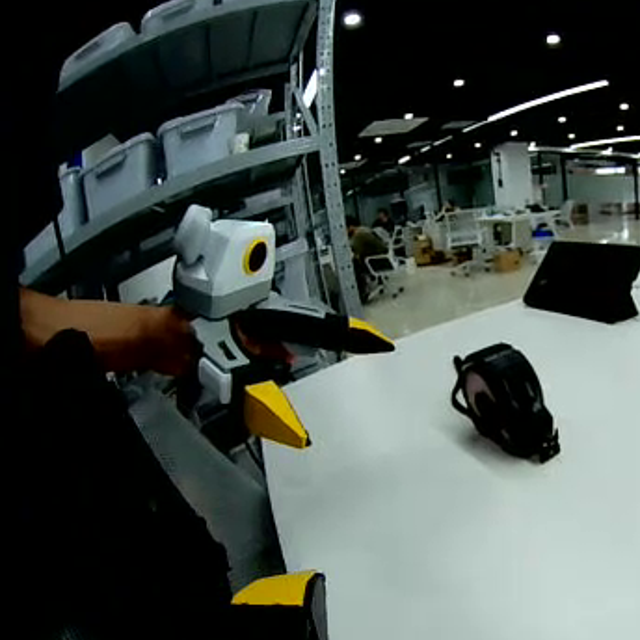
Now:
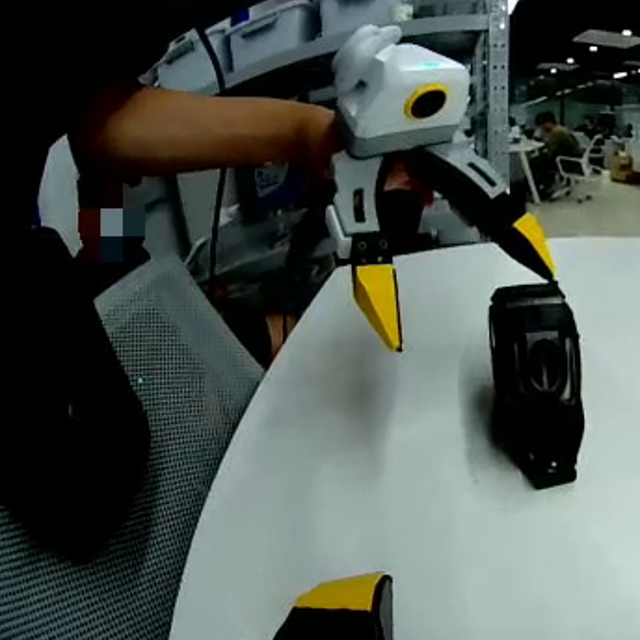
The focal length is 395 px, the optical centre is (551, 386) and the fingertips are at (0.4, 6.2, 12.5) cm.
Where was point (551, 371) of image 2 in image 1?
[530, 385]
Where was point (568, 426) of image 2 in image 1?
[545, 419]
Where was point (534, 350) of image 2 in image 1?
[515, 378]
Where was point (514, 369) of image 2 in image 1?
[508, 395]
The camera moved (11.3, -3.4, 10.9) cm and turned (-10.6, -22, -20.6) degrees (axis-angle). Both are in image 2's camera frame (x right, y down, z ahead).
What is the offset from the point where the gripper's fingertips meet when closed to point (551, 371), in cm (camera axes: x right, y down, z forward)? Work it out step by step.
In image 1: (530, 385)
Lens distortion: small
With the camera's turn undone = (530, 385) rotated by (10.6, 22, 20.6) degrees = (701, 330)
Parallax in x = 701 − 551 = 150 px
Pixels from centre = 701 − 551 = 150 px
Depth = (focal length × move right − pixels from centre × move ahead) / parallax = (395 × 11.3 − 150 × 10.9) / 150 = (4463.5 − 1635) / 150 = 2828.5 / 150 = 18.9 cm
Right of the camera = (x − centre x) × depth / focal length = (551 − 551) × 18.9 / 395 = 0.0 cm
Down from the camera = (y − centre y) × depth / focal length = (371 − 386) × 18.9 / 395 = -0.7 cm
Offset = (right, down, depth) − fingertips = (0.0, -0.7, 18.9) − (0.4, 6.2, 12.5) = (-0.4, -6.9, 6.4) cm
Is that point where the fingertips would close? no
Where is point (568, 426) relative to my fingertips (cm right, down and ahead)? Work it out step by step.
In image 1: (545, 419)
Lens distortion: small
With the camera's turn undone = (545, 419) rotated by (10.6, 22, 20.6) degrees = (702, 370)
Parallax in x = 702 − 568 = 134 px
Pixels from centre = 702 − 551 = 151 px
Depth = (focal length × move right − pixels from centre × move ahead) / parallax = (395 × 11.3 − 151 × 10.9) / 134 = (4463.5 − 1645.9) / 134 = 2817.6 / 134 = 21.0 cm
Right of the camera = (x − centre x) × depth / focal length = (568 − 551) × 21.0 / 395 = 0.9 cm
Down from the camera = (y − centre y) × depth / focal length = (426 − 386) × 21.0 / 395 = 2.1 cm
Offset = (right, down, depth) − fingertips = (0.9, 2.1, 21.0) − (0.4, 6.2, 12.5) = (0.5, -4.1, 8.5) cm
Is that point where the fingertips would close? no
